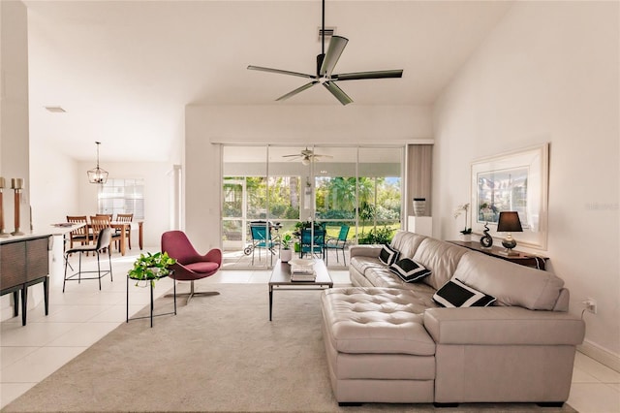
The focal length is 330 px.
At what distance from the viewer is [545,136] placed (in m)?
3.42

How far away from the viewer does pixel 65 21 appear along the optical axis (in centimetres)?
396

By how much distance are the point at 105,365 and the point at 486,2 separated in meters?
5.40

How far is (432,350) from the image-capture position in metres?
2.00

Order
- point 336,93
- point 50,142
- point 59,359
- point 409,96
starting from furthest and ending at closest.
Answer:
point 50,142
point 409,96
point 336,93
point 59,359

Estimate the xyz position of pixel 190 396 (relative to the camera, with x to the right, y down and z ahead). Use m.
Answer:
(-0.79, 1.26, 2.17)

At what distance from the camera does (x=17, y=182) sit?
3424 mm

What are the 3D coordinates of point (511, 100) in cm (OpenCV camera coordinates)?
(244, -129, 396)

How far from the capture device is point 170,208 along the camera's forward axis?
9.17 meters

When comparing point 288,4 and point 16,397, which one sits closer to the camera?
point 16,397

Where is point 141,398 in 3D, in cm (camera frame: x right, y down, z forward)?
(-110, 125, 213)

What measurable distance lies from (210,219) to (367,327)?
14.9ft

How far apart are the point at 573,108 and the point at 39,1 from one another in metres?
5.71

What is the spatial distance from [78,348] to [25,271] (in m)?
1.08

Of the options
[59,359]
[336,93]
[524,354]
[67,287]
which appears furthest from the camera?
[67,287]

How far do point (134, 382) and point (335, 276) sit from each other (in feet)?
12.3

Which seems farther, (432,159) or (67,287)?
(432,159)

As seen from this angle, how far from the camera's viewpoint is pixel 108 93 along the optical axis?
5.48 metres

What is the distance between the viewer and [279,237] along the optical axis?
6.28 metres

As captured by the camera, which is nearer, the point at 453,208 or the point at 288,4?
the point at 288,4

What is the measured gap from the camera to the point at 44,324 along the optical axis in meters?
3.41

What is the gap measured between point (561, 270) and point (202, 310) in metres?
3.86

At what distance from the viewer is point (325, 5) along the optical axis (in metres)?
3.85
